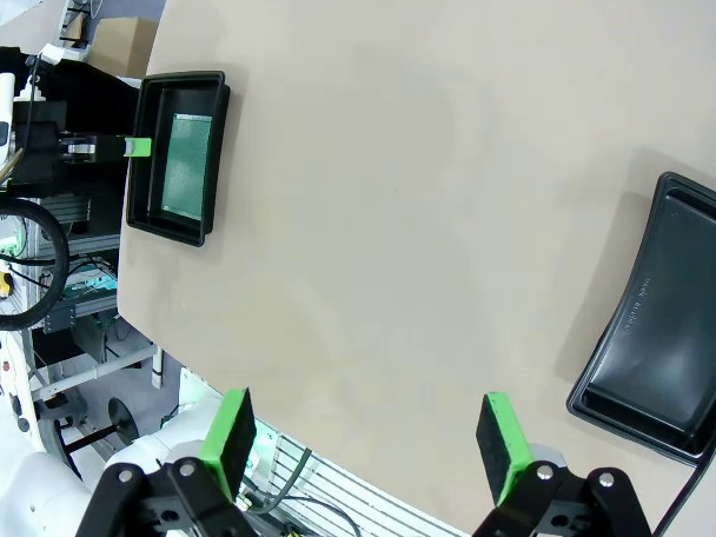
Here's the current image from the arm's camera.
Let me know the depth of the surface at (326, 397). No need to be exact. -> 42 centimeters
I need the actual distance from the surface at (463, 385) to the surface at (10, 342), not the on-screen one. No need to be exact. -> 176 centimeters
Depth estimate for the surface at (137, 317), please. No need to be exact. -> 56 centimeters
